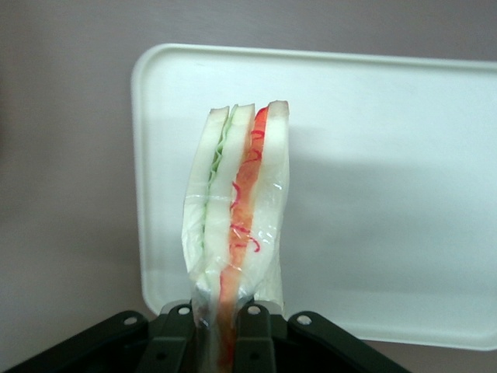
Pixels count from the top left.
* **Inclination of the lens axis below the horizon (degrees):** 74 degrees
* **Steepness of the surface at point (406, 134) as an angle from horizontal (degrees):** 1 degree
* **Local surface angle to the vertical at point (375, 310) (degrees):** 90 degrees
